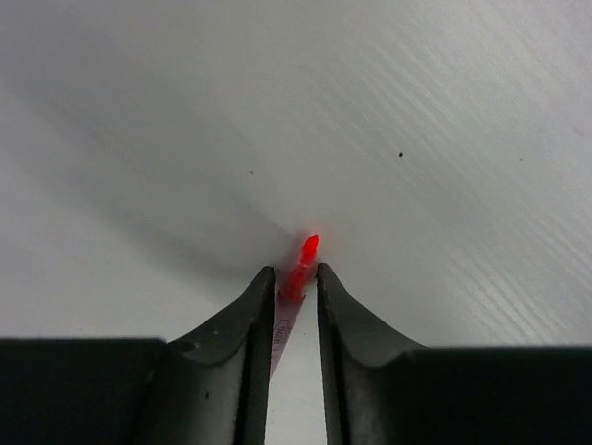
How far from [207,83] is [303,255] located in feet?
0.226

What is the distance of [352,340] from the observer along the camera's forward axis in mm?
78

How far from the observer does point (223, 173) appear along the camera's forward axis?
13.2 cm

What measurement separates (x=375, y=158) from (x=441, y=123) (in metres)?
0.024

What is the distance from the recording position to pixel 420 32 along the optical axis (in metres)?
0.112

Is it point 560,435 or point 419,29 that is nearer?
point 560,435

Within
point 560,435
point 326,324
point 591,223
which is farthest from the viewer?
point 591,223

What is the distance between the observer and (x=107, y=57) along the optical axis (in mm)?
115

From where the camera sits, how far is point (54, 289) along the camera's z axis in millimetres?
155

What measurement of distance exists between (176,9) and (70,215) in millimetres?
81

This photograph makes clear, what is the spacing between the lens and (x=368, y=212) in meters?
0.139

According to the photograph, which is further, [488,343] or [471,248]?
[488,343]

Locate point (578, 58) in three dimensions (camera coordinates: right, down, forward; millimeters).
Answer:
(86, -50, 115)

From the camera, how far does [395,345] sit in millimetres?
75

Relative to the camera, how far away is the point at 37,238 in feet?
0.473

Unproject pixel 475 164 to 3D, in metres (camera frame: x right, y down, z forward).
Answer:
(0.061, -0.020, 0.130)

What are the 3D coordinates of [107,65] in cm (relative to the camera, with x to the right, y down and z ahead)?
(-5.7, -4.8, 11.6)

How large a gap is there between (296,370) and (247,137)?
0.110 metres

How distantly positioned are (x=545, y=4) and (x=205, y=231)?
0.128m

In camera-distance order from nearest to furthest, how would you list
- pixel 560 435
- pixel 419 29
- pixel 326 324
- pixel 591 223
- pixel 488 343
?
pixel 560 435
pixel 326 324
pixel 419 29
pixel 591 223
pixel 488 343

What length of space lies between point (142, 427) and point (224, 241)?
113 mm

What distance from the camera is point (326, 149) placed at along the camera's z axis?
0.128 m

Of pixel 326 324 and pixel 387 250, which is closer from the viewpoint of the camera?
pixel 326 324
